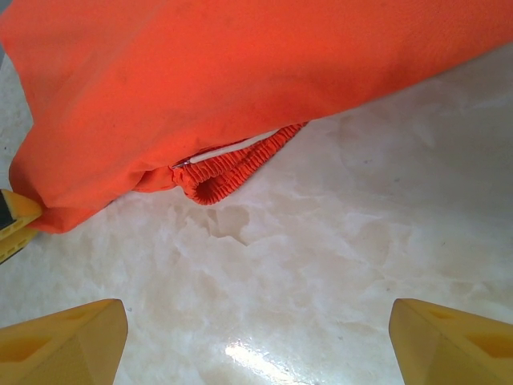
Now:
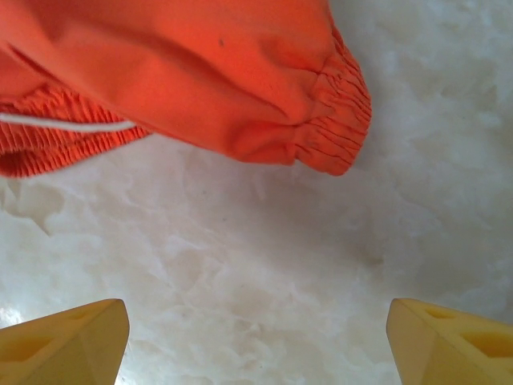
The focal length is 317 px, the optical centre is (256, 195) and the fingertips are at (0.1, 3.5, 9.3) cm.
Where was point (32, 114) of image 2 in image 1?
[207, 150]
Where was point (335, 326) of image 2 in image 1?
out of view
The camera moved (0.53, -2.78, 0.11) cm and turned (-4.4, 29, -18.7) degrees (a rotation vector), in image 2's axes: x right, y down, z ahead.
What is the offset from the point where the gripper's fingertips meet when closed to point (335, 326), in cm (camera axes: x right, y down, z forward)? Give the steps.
Match in image 1: out of view, so can't triangulate
Estimated depth ~ 19.4 cm
Right of the camera = (x - centre x) * depth / focal length = (335 - 256) * 19.4 / 317 = 4.8 cm
Down from the camera = (y - centre y) * depth / focal length = (326 - 195) * 19.4 / 317 = 8.0 cm
Offset = (right, down, depth) - fingertips = (4.8, 8.0, 19.4) - (0.1, 3.5, 9.3) = (4.7, 4.5, 10.1) cm
If I closed now, would that point be between the fingertips? no
